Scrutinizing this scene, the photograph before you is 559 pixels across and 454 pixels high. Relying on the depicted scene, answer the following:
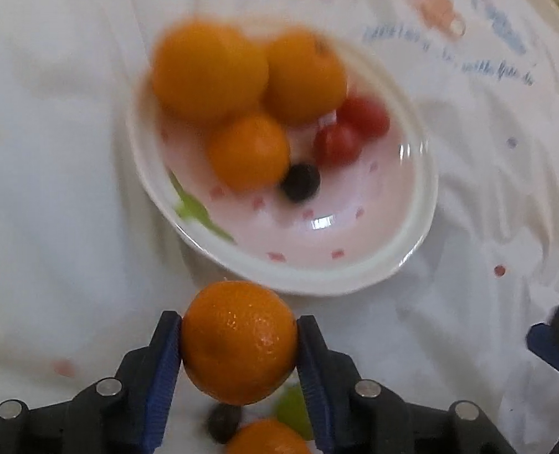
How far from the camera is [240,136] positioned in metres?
0.173

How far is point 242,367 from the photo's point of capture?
10.0 centimetres

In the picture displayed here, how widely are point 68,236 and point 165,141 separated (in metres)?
0.074

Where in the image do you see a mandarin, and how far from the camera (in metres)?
(239, 342), 0.102 metres

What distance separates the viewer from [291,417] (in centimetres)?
15.2

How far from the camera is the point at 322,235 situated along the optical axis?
0.204 meters

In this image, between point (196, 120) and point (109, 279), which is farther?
point (196, 120)

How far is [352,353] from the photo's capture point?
189 millimetres

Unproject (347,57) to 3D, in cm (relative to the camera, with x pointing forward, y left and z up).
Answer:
(23.5, -5.4, 12.8)

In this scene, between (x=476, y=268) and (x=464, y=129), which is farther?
(x=464, y=129)

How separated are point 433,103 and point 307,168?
0.145m

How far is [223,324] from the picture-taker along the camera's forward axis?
10.5cm

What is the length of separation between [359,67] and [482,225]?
15.9 centimetres

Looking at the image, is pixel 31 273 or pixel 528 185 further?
pixel 528 185

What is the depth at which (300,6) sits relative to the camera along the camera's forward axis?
249 millimetres

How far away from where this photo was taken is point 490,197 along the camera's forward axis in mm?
257

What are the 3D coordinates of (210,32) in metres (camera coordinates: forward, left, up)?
(0.145, 0.031, 0.095)

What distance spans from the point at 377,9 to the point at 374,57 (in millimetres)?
70
